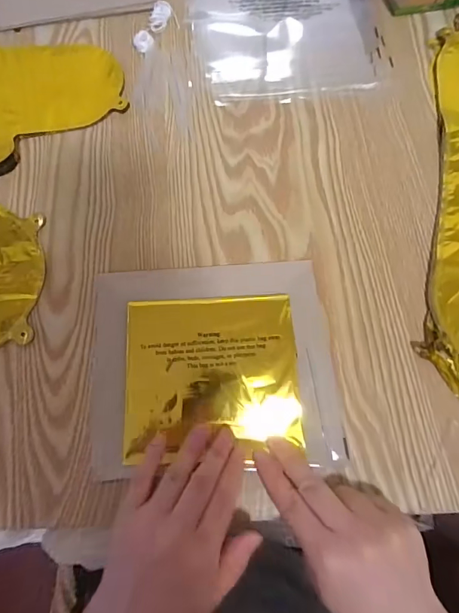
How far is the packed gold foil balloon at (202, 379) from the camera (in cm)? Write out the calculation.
Opposite edges: (125, 379), (298, 379)
Physical span ≈ 14.2 cm
Span in pixels = 298 − 125 = 173 px
Focal length ≈ 400 px
Depth = focal length × physical span ÷ span in pixels = 400 × 14.2 ÷ 173 = 32.8 cm
